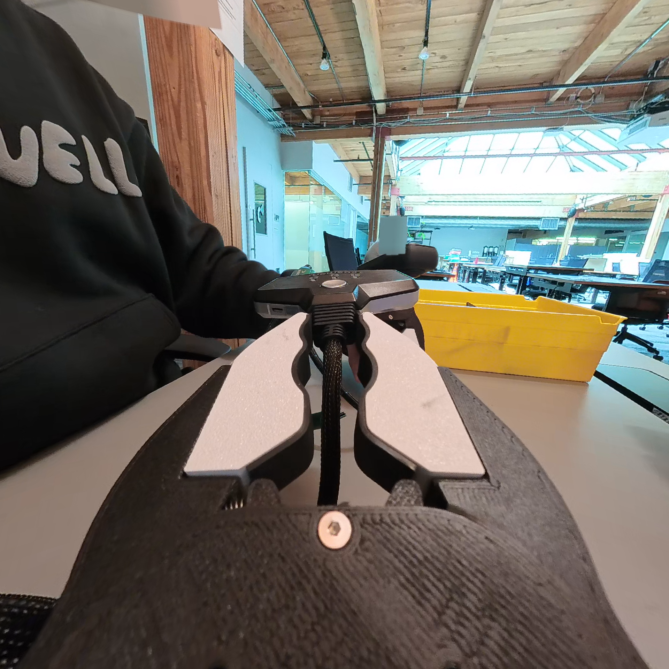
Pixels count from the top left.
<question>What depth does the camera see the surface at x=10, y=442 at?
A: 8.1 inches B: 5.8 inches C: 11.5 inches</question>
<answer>A</answer>
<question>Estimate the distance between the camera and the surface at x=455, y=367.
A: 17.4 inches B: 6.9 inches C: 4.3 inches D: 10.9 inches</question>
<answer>A</answer>
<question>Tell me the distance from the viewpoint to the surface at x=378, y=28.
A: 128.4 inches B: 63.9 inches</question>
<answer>A</answer>
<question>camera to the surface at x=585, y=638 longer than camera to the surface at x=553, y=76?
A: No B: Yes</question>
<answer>A</answer>
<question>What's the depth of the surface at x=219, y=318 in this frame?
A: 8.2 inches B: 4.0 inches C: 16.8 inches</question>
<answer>C</answer>
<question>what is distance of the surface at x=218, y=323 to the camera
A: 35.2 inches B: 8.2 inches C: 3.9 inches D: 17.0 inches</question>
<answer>D</answer>
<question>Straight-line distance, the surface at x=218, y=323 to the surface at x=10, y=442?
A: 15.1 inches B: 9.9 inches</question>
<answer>B</answer>
